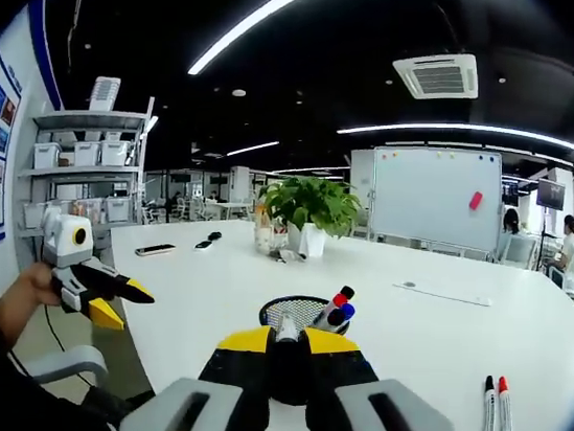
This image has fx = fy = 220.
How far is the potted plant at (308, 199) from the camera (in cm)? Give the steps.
Physical size ≈ 25.0 cm
Endpoints: (293, 177), (333, 236)
Size in pixels = √((333 - 293)² + (236 - 177)²) = 71 px
Depth = focal length × physical size / size in pixels = 220 × 25.0 / 71 = 77.5 cm
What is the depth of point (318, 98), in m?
3.072
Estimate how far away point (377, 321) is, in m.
0.353
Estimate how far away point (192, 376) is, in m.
0.209
